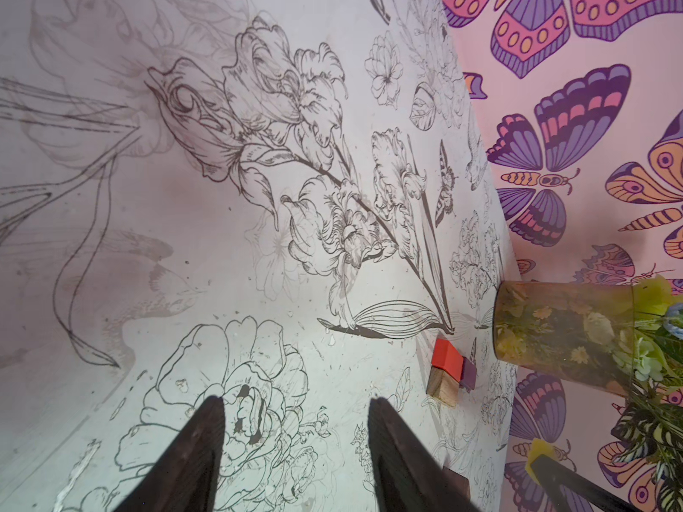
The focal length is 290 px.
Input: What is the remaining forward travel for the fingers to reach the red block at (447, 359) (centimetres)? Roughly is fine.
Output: About 18 cm, forward only.
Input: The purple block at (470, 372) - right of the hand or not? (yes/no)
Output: yes
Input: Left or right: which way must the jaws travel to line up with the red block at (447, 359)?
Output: It's right for the red block at (447, 359).
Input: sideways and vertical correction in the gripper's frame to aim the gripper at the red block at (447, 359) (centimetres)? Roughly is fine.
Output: It's 17 cm right and 17 cm down.
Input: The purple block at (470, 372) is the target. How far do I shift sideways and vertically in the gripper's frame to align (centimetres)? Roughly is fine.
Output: Move 23 cm right and 23 cm down.
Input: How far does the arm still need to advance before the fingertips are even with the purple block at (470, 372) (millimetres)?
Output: 217 mm in the pointing direction.
